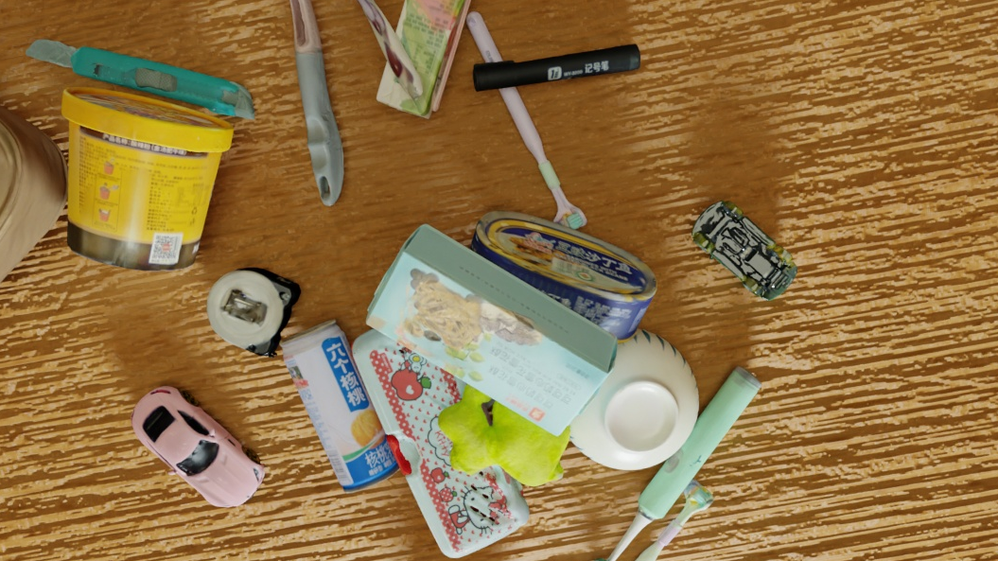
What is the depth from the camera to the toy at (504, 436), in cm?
67.6
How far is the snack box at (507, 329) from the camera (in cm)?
64.0
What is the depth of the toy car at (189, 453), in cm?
72.6
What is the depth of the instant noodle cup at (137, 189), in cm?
65.7
